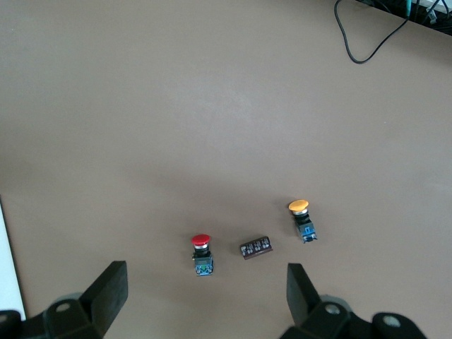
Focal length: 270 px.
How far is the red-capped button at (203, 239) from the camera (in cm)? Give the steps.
Actual size ~ 3.7 cm
Edge pixels: (191, 239), (210, 239)
Apparent size = 210 - 191 = 19 px
Depth = focal length * actual size / apparent size = 270 * 3.7 / 19 = 52.6 cm
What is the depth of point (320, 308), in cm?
10.6
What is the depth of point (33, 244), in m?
0.577
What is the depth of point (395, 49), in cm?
53.3
